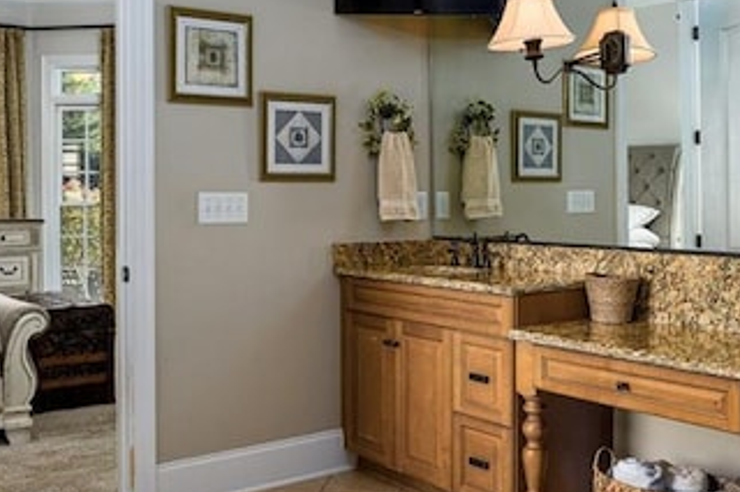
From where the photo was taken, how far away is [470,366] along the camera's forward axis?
3.07 m

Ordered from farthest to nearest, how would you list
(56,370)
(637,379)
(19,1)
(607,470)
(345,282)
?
(19,1)
(56,370)
(345,282)
(607,470)
(637,379)

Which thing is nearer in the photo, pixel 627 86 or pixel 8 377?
pixel 627 86

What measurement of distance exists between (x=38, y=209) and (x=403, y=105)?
4562 mm

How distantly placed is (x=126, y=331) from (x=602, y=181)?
187 centimetres

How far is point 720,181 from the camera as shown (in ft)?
9.40

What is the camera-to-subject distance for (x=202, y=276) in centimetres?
335

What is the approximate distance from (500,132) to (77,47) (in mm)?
4842

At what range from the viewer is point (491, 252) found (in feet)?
12.1

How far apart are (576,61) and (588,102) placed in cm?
17

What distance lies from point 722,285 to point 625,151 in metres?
0.63

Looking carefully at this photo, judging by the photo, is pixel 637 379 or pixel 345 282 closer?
pixel 637 379

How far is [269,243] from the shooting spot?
11.5 feet

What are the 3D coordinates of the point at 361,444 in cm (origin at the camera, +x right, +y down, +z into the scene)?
(-3, 83, 364)

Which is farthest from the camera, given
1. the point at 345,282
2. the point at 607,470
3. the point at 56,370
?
the point at 56,370

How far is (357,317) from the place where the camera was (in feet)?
12.0

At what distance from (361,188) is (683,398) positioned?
5.79ft

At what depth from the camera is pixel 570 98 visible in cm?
334

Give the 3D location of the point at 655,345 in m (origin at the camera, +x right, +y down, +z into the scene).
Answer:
(0.85, 0.29, 2.56)

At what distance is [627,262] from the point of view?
3.09 meters

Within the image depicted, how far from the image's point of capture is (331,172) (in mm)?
3648

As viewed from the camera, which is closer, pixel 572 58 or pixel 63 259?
pixel 572 58

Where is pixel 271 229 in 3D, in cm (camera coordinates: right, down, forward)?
(-40, -7, 351)
